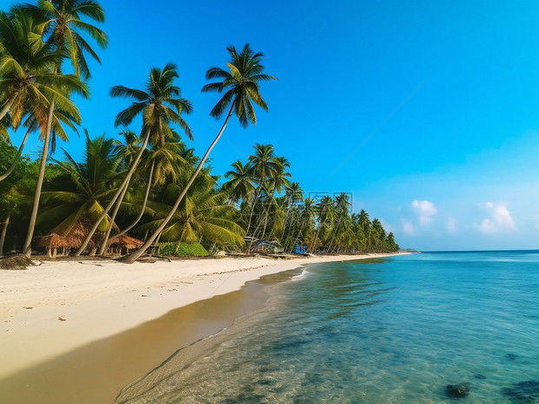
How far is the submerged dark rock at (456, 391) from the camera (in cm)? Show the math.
Endpoints: (445, 390), (469, 390)
Real size: about 35.3 cm
Size in the image = 469 - 445 = 24 px
Focal length: about 310 px
Distance = focal length * real size / size in the image = 310 * 35.3 / 24 = 456.0 cm
